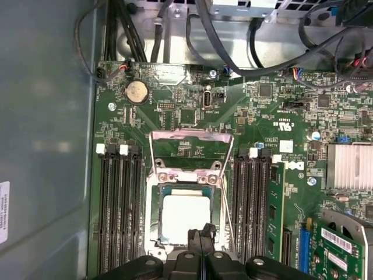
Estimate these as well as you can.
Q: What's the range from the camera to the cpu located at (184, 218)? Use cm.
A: ~21.2 centimeters.
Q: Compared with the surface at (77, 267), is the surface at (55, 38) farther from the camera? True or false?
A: False.
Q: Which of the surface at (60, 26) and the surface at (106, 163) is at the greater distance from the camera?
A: The surface at (106, 163).
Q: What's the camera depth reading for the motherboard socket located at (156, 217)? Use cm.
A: ~21.8 centimeters.
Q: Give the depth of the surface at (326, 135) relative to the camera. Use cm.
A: ~22.5 centimeters.
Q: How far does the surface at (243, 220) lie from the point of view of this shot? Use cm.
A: ~21.8 centimeters.
